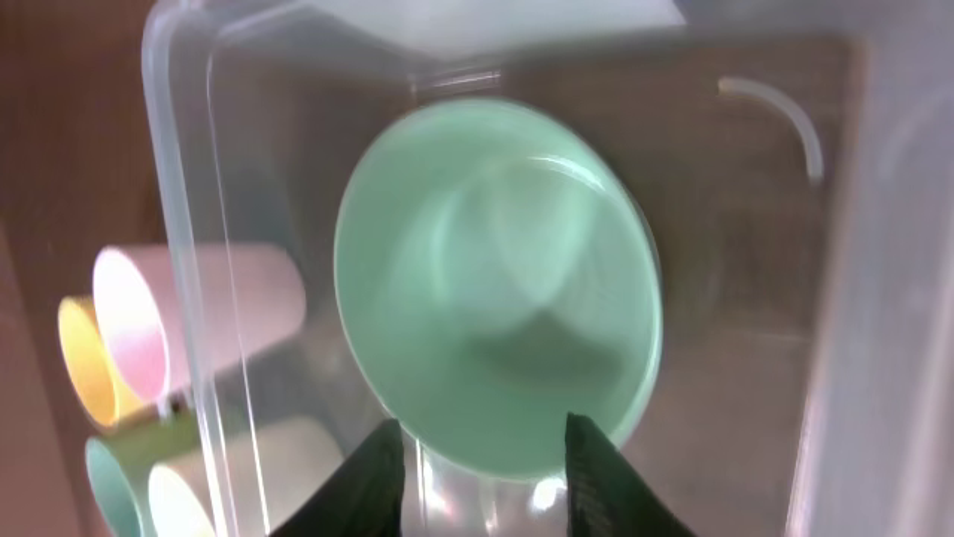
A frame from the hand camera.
Pushing it toward the image centre, which direction does the pink cup seen at x=249, y=315 go: right or left?
right

At a constant speed, which of the green cup seen at x=498, y=281 or the yellow cup seen at x=97, y=397 would the camera reach sooner if heading straight for it?
the green cup

If the yellow cup seen at x=97, y=397 should be pushed toward the pink cup seen at x=249, y=315, do the fingers go on its left or right side in the camera image?
left

If the gripper must move toward the yellow cup seen at x=97, y=397, should it shift right or left in the camera image?
left

